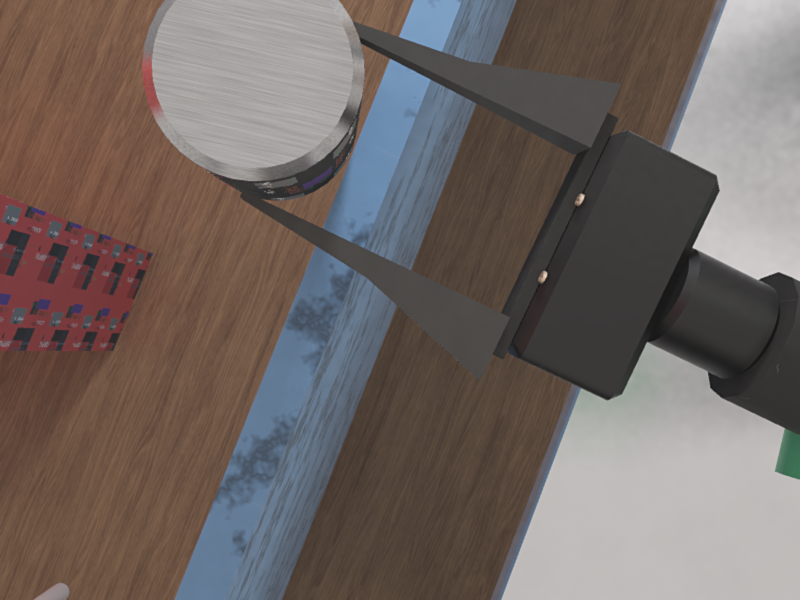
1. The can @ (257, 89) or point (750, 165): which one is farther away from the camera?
point (750, 165)
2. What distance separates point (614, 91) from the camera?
332 millimetres
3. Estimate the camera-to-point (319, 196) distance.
1353 millimetres
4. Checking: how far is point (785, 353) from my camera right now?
326 millimetres
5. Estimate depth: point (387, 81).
372 millimetres
